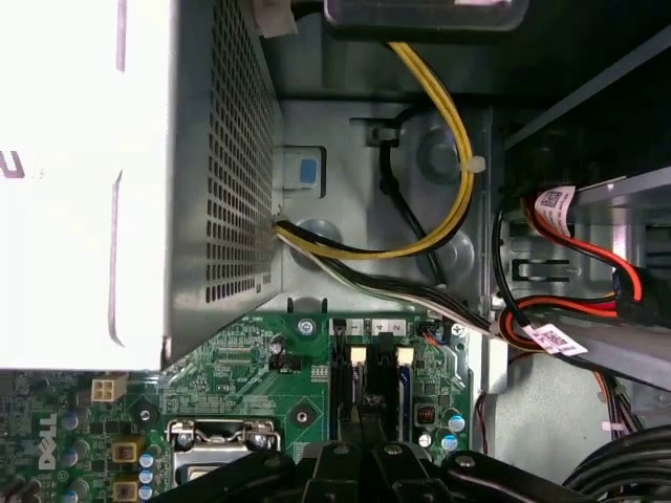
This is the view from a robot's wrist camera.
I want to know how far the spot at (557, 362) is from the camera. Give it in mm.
218 mm
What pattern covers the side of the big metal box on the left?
A grid of small dark holes
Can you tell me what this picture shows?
It shows the inside of an open Dell desktop computer, with a metal power supply, colourful cables and a green motherboard, and a black gripper reaching in from the bottom.
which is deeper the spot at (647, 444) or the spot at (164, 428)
The spot at (164, 428)
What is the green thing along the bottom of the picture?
It is a computer motherboard.
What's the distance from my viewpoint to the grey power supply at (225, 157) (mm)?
93 mm
